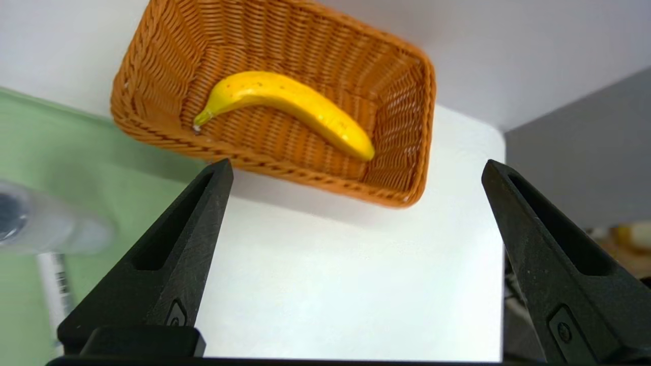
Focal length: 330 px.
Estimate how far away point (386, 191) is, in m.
0.320
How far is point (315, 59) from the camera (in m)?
0.398
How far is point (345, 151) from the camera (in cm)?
39.5
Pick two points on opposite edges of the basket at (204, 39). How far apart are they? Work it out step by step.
True size ≈ 29.8 cm
Opposite edges: (128, 48), (431, 125)
Size in the image = √((431 - 128)² + (125 - 48)²) = 313 px
